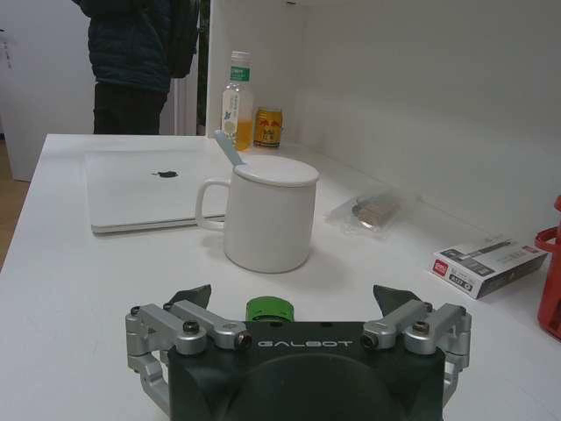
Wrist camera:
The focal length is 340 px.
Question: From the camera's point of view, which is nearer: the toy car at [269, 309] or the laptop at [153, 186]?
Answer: toy car

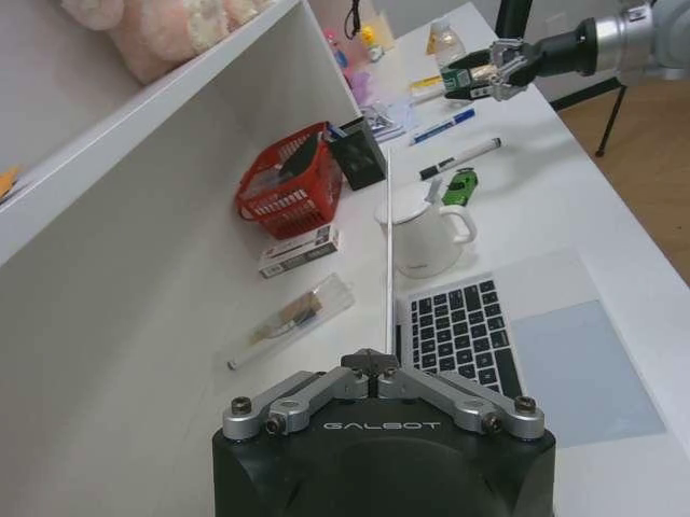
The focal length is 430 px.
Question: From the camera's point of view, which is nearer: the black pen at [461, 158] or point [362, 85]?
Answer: black pen at [461, 158]

